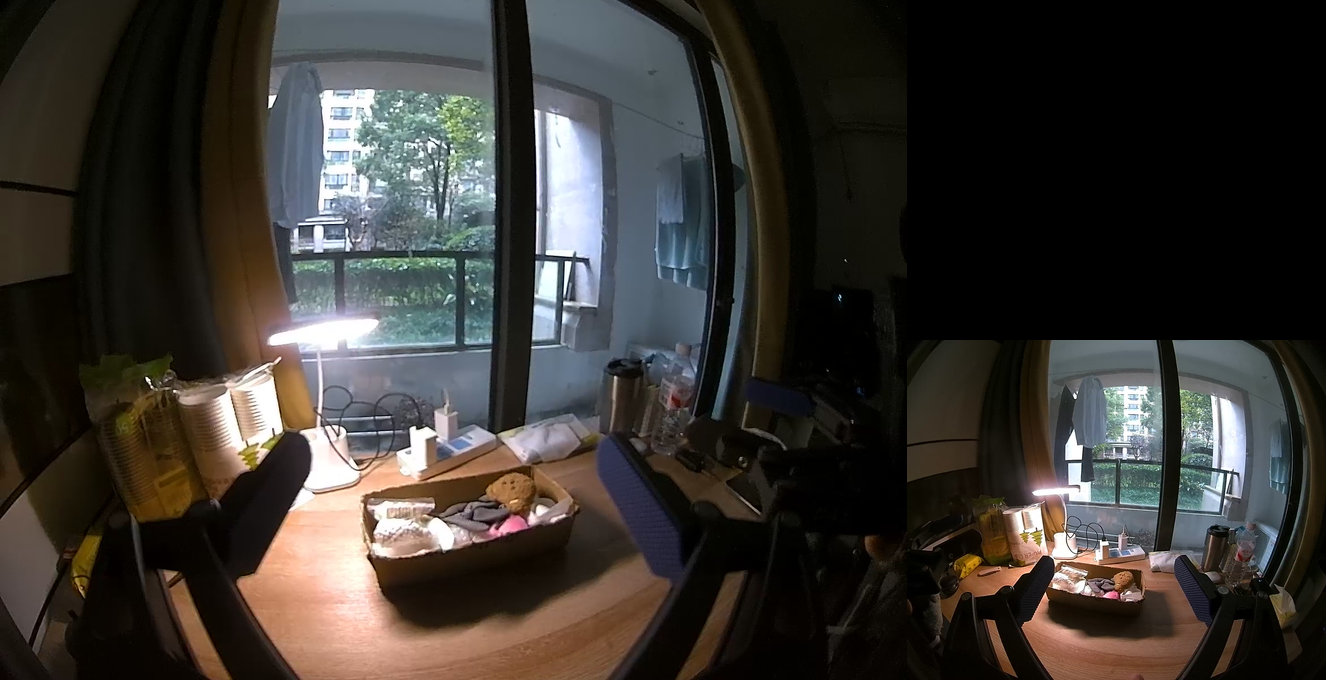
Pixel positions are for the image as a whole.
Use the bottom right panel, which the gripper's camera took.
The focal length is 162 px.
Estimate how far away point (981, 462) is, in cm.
49.0
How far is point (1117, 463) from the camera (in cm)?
70.5
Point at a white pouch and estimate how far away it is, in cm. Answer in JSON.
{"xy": [1165, 561], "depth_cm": 53.5}
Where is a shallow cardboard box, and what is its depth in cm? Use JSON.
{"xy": [1090, 604], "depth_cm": 34.6}
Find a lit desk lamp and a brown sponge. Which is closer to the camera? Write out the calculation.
Lit desk lamp: pixel (1065, 546), depth ≈ 61.3 cm
Brown sponge: pixel (1123, 579), depth ≈ 39.2 cm
Depths: 39.2 < 61.3
Answer: brown sponge
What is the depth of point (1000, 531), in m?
0.478
